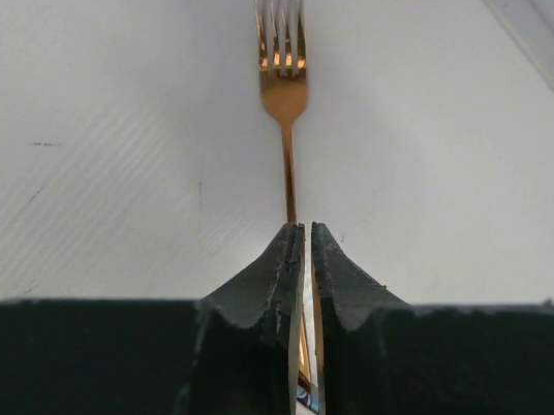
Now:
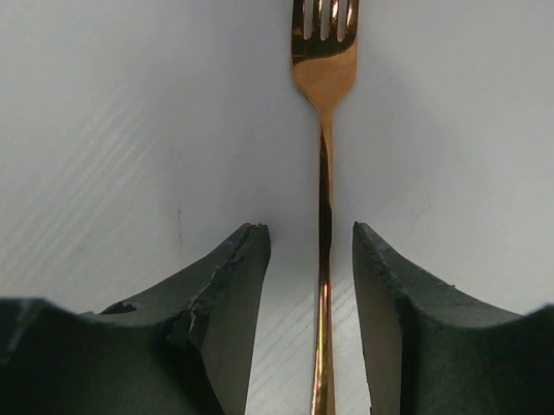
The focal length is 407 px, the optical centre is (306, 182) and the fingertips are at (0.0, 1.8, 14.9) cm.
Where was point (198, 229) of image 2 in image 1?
[206, 202]
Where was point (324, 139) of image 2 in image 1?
[286, 149]
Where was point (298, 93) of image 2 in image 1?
[266, 112]
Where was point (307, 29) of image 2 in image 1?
[270, 68]
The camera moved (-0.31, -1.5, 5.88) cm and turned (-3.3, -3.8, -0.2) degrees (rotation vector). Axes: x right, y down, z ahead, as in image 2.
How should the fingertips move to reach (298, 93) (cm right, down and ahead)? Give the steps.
Same point in image 1: (266, 112)
Lens distortion: small
Corrected for the turn = (266, 112) rotated by (3.3, 3.8, 0.2) degrees = (293, 88)
Disparity in x = 293 − 298 = -5 px, too small to triangulate
Depth ≈ 14.6 cm
Right of the camera = (x − centre x) × depth ÷ focal length = (298 − 306) × 14.6 ÷ 407 = -0.3 cm
Down from the camera = (y − centre y) × depth ÷ focal length = (93 − 182) × 14.6 ÷ 407 = -3.2 cm
Offset = (right, down, depth) − fingertips = (-0.3, -3.2, 14.6) − (0.0, 1.8, 14.9) = (-0.3, -5.0, -0.3) cm
Would the fingertips close on that exact spot? no
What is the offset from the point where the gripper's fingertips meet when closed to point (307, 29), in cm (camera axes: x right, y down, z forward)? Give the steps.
Same point in image 1: (270, 68)
Lens distortion: small
Corrected for the turn = (270, 68) rotated by (3.3, 3.8, 0.2) degrees = (297, 43)
Disparity in y = 43 − 29 = 14 px
Pixels from centre = 43 − 182 = -139 px
Depth = (focal length × move down − pixels from centre × move ahead) ÷ disparity = (407 × (-1.5) − (-139) × 5.88) ÷ 14 = (-610.5 − (-817.32)) ÷ 14 = 206.82 ÷ 14 = 14.8 cm
Right of the camera = (x − centre x) × depth ÷ focal length = (307 − 306) × 14.8 ÷ 407 = 0.0 cm
Down from the camera = (y − centre y) × depth ÷ focal length = (29 − 182) × 14.8 ÷ 407 = -5.6 cm
Offset = (right, down, depth) − fingertips = (0.0, -5.6, 14.8) − (0.0, 1.8, 14.9) = (0.0, -7.4, -0.1) cm
Would the fingertips close on that exact spot? no
